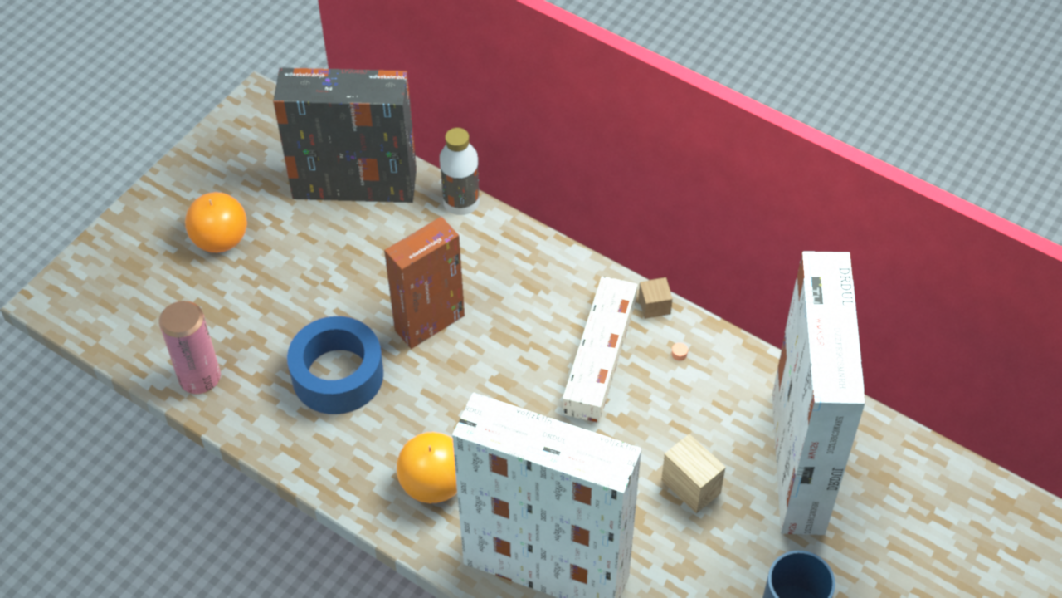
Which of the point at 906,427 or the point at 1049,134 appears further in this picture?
the point at 1049,134

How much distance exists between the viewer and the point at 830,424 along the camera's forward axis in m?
1.70

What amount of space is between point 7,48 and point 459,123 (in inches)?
52.99

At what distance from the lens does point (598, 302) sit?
2052 millimetres

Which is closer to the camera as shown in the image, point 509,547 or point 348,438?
point 509,547

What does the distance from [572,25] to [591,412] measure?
0.52m

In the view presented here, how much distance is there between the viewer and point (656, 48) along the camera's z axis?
3.32 meters

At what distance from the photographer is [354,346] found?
2.04m

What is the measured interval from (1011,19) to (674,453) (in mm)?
1848

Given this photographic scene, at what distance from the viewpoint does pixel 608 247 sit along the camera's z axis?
2.43 metres

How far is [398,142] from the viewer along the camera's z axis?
209.7 centimetres

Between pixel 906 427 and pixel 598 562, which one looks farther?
pixel 906 427

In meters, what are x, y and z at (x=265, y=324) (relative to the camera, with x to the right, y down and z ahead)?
(-0.342, 0.033, 2.083)

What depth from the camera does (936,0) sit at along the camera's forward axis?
11.133 ft

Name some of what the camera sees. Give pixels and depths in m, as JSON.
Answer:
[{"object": "box", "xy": [600, 350], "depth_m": 2.010}]

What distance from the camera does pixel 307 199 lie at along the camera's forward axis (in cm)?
220.2

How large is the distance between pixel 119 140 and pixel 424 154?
2.959ft

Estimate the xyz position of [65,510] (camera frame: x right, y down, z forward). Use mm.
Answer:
(-778, 353, 2704)
